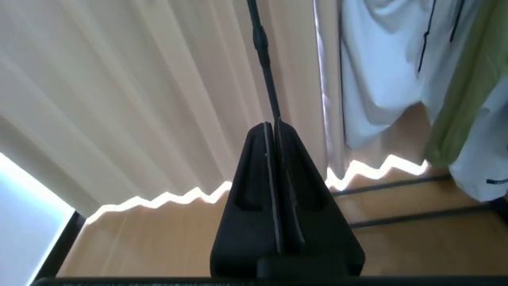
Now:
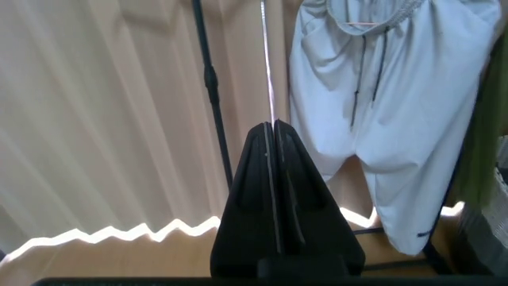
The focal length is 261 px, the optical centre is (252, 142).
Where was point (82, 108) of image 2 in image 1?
[128, 84]
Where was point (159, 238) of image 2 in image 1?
[213, 200]
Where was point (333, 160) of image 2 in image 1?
[392, 110]
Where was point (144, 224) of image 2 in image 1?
[197, 188]
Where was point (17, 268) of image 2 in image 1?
[97, 231]
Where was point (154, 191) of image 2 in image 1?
[204, 156]
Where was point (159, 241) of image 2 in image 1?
[213, 202]
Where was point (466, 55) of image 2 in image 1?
out of view
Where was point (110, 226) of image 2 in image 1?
[167, 191]
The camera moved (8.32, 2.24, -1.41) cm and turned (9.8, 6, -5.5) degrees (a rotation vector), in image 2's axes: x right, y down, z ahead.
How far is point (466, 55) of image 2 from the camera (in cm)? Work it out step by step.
Match in image 1: out of view, so can't triangulate
Depth by eye ≈ 52.6 cm
